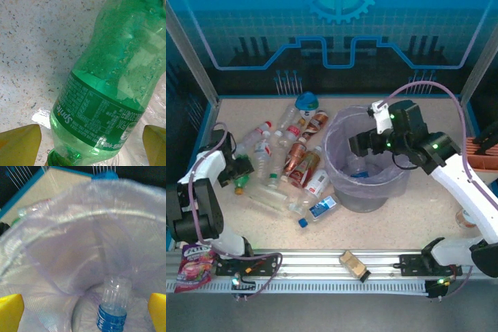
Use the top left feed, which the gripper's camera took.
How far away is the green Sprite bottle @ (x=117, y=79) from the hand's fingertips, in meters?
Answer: Approx. 0.042 m.
